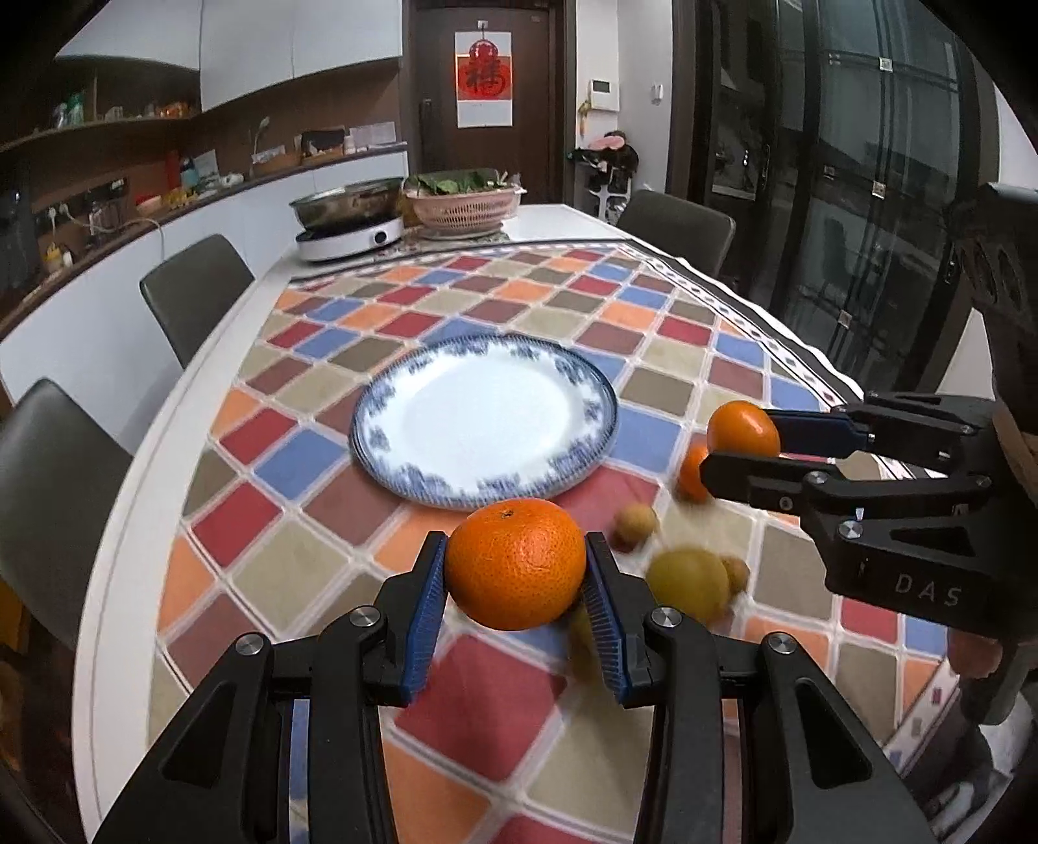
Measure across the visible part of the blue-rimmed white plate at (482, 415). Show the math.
Actual size ≈ 21.3 cm
Edges: (351, 435), (617, 407)
Size in the image = √((617 − 351)² + (435 − 407)²) = 267 px
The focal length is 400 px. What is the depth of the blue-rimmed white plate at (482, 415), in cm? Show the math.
Depth = focal length × actual size ÷ size in the image = 400 × 21.3 ÷ 267 = 31.9 cm
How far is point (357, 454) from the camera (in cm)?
28.0
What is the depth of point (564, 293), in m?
0.526
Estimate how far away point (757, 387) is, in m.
0.368
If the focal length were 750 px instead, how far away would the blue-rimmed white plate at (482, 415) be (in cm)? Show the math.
Depth = focal length × actual size ÷ size in the image = 750 × 21.3 ÷ 267 = 59.8 cm
